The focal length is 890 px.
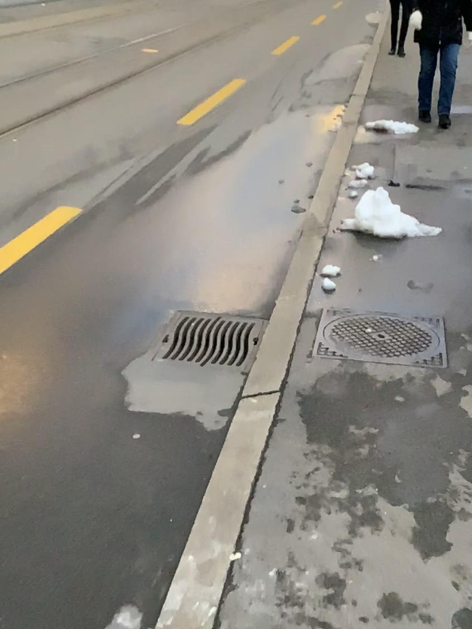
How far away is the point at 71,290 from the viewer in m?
4.20

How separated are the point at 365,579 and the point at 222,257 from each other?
2.72 meters

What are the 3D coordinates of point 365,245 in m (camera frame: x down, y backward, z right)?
(-0.37, -4.67, 0.68)

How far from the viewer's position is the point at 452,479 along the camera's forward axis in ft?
8.53

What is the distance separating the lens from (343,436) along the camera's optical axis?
284 centimetres

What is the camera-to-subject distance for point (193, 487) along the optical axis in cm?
268

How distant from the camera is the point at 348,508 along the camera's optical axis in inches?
97.0

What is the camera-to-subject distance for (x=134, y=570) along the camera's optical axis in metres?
2.32

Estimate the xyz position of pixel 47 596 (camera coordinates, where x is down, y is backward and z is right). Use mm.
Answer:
(695, -2235, -466)

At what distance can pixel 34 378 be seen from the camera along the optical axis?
11.0ft

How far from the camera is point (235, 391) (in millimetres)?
3278

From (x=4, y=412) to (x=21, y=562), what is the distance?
84 centimetres

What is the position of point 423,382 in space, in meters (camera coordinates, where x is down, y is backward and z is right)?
(0.25, -3.20, 0.68)

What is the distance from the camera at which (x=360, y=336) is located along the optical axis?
3584mm
